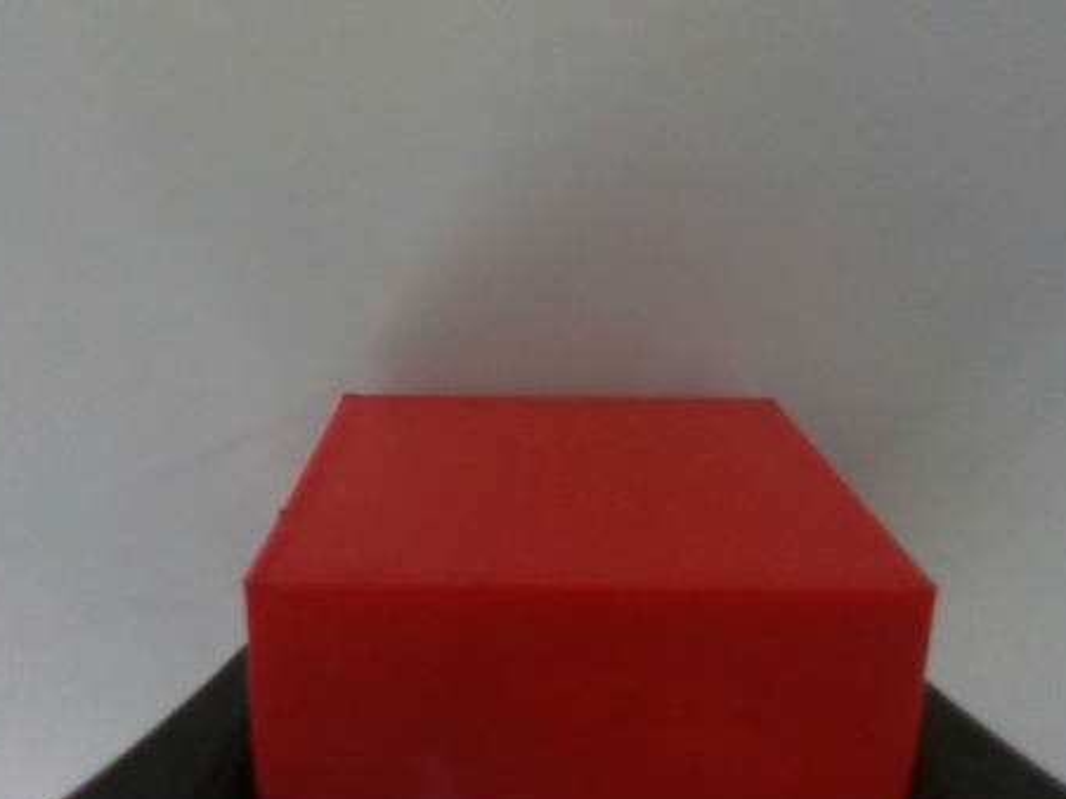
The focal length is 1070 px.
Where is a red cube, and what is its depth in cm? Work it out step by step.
Position in the image: (587, 599)
Edges: (249, 624), (930, 624)
Size in the image = 930 − 249 = 681 px
Physical size ≈ 5.3 cm
Depth = focal length × physical size / size in the image = 1070 × 5.3 / 681 = 8.3 cm
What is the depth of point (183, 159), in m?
0.127
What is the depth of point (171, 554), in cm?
14.3
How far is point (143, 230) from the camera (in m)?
0.129
